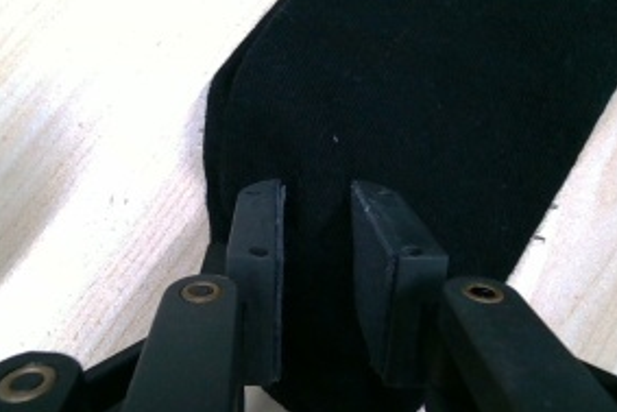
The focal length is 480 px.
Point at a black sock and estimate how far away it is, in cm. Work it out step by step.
Location: (419, 79)
Edges: (246, 42), (540, 217)
Size in the image = sqrt((540 - 246)^2 + (217 - 42)^2) = 342 px
Actual size: about 8.6 cm
Depth = focal length * actual size / size in the image = 480 * 8.6 / 342 = 12.1 cm
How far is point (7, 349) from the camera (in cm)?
10.5
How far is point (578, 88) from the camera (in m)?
0.127
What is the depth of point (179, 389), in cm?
5.2
